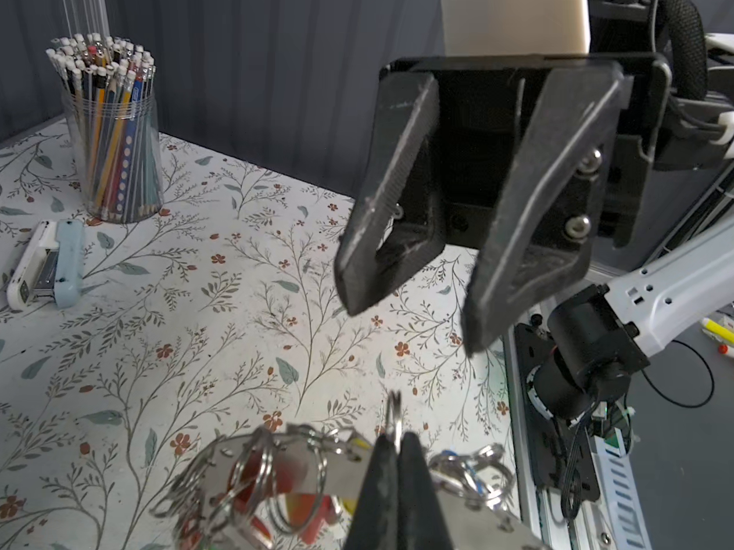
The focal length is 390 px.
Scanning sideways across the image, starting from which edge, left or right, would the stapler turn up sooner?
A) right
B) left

B

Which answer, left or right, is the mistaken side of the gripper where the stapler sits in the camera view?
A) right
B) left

A

